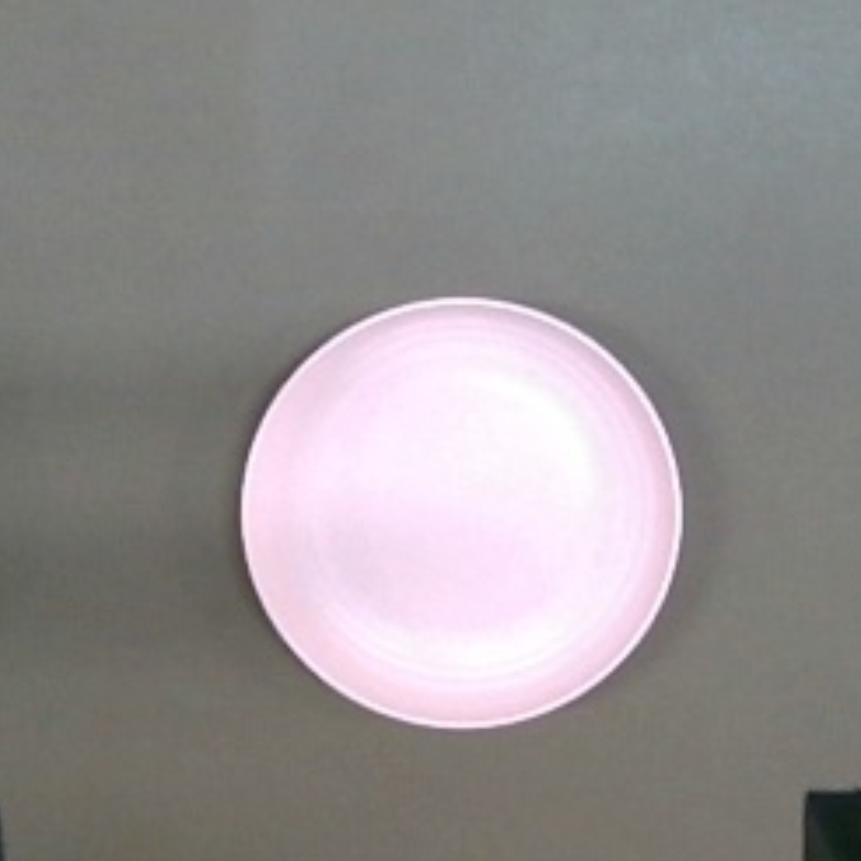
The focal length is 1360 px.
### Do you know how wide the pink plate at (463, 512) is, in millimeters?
Roughly 199 mm.

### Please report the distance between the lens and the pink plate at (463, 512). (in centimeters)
It's about 62.4 cm away.

